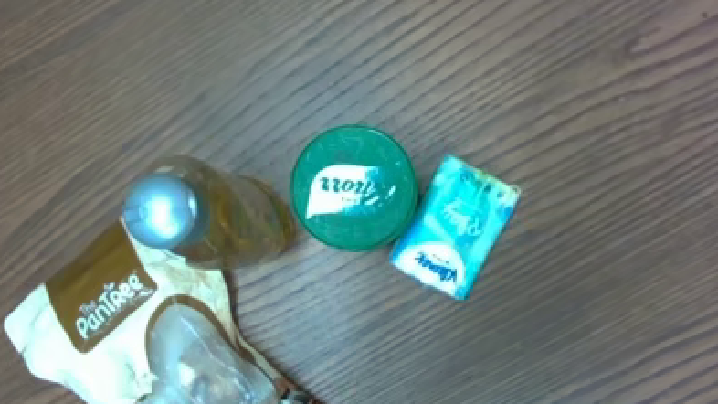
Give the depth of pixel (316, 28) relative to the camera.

0.399 m

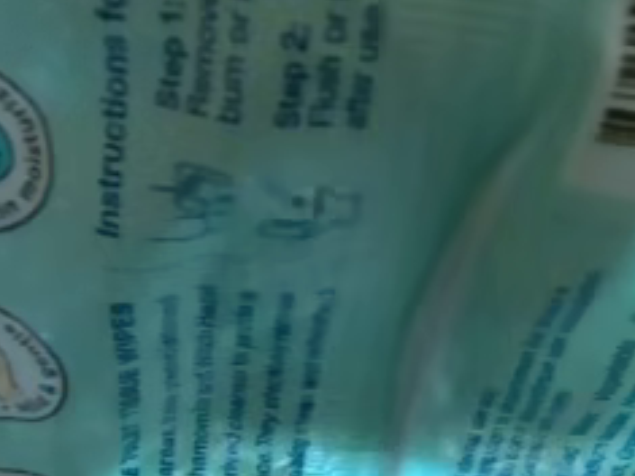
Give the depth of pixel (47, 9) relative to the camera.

0.064 m

